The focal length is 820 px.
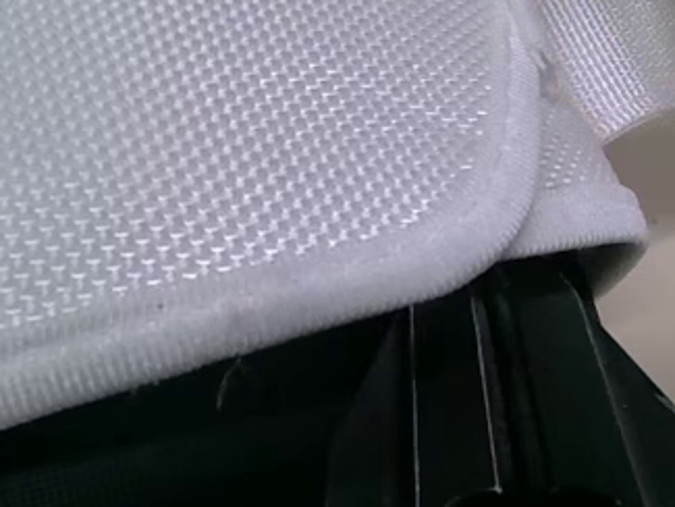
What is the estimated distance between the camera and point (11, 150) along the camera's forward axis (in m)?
0.08

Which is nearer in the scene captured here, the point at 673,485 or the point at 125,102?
the point at 673,485

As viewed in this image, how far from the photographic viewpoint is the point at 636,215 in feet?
0.26

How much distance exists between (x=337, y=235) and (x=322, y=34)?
2.5cm

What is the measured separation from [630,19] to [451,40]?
39mm

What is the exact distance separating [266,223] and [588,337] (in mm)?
29

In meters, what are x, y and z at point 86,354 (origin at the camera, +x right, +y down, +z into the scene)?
(-0.019, 0.008, 0.064)

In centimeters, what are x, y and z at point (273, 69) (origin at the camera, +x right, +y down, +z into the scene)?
(-0.6, -1.8, 8.2)

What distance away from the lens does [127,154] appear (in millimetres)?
76

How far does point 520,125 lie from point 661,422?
0.03 metres

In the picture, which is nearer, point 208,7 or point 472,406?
point 472,406

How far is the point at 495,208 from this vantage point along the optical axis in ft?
0.23

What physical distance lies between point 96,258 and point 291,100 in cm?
2.4

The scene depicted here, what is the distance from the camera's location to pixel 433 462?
60 millimetres

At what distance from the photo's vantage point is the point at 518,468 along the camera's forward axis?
0.06 m

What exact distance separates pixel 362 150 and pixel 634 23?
0.06 metres

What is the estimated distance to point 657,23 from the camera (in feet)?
0.36

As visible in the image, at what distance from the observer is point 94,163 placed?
7.6 cm

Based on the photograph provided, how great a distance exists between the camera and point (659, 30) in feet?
0.36

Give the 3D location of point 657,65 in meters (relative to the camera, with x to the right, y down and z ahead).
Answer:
(0.045, -0.027, 0.111)

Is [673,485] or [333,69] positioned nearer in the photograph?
[673,485]
